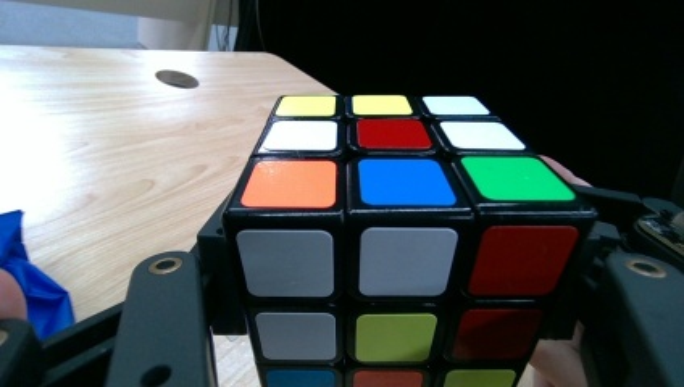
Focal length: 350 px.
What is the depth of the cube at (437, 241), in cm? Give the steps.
Actual span: about 6.4 cm
Opposite edges: (226, 241), (583, 241)
Span in pixels = 583 - 226 = 357 px
Distance = focal length * actual span / span in pixels = 350 * 6.4 / 357 = 6.3 cm
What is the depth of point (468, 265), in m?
0.07
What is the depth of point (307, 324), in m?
0.07
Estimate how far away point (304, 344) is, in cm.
7.7
